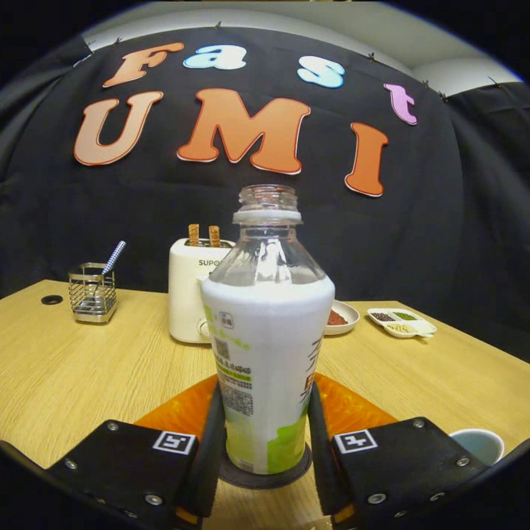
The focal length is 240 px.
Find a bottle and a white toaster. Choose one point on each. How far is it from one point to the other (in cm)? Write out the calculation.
Bottle: pixel (269, 289), depth ≈ 8.1 cm
White toaster: pixel (193, 260), depth ≈ 29.8 cm
Difference across the image ≈ 9.9 cm
Depth difference = 29.8 − 8.1 = 21.7 cm
Distance = √(difference across the image² + depth difference²) = √(9.9² + 21.7²) = 23.9 cm
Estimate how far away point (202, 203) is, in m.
0.543
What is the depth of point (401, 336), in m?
0.413
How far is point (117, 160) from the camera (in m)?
0.469
